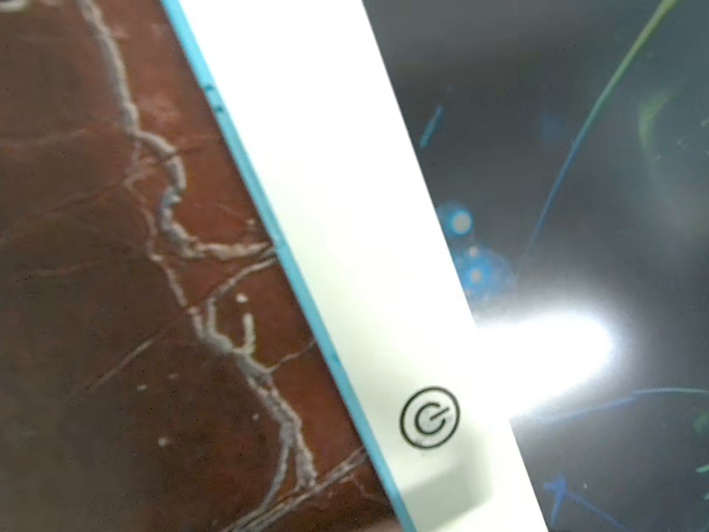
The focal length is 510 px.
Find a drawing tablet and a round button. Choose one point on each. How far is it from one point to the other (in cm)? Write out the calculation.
Drawing tablet: pixel (678, 113), depth ≈ 10.5 cm
Round button: pixel (429, 413), depth ≈ 10.5 cm
Offset in the image plane ≈ 7.8 cm
Depth offset = 10.5 - 10.5 = 0.0 cm
Distance = √(offset in the image plane² + depth offset²) = √(7.8² + 0.0²) = 7.8 cm
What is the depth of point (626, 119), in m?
0.10
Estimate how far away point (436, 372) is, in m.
0.10
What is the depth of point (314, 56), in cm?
8.6
